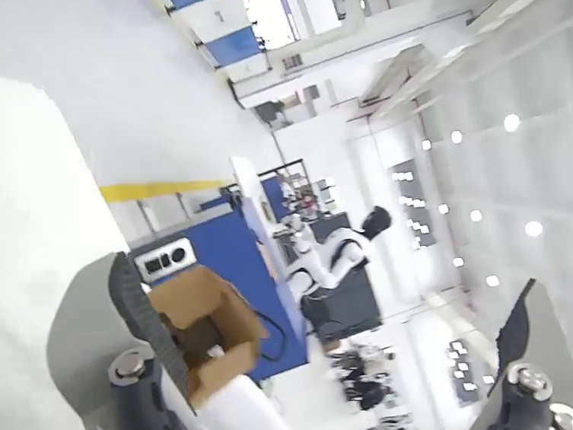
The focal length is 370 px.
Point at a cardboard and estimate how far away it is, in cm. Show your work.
Position in the image: (203, 312)
Endpoints: (174, 277), (234, 377)
Apparent span = sqrt((234 - 174)**2 + (377 - 277)**2) = 117 px
True span ~ 7.7 cm
Depth = focal length * true span / apparent span = 370 * 7.7 / 117 = 24.4 cm
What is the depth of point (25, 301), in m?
0.411
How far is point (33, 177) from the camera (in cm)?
48.6
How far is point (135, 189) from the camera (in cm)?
224.6
